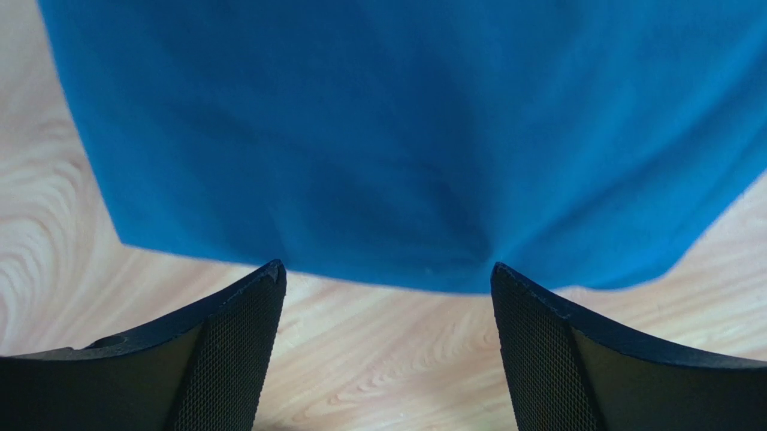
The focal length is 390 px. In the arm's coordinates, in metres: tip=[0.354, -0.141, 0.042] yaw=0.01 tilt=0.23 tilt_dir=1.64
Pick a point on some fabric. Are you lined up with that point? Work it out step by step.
Fabric: at (395, 142)
Going straight down, the gripper lands at: (388, 223)
Offset right in the image ≈ 0.002 m
Offset up in the image ≈ 0.039 m
Image right, in the arm's axes = (cos(yaw), sin(yaw)) = (cos(0.01), sin(0.01)) = (1.000, 0.010)
Image up, in the arm's axes = (-sin(yaw), cos(yaw)) = (-0.010, 1.000)
Move = offset right × image right + offset up × image up = 0.002 × (1.000, 0.010) + 0.039 × (-0.010, 1.000) = (0.002, 0.039) m
New position = tip + move = (0.354, -0.141) + (0.002, 0.039) = (0.356, -0.102) m
Distance to move = √(0.002² + 0.039²) = 0.039 m
Lined up (within 0.02 m)? 0.039 ≥ 0.02, so no
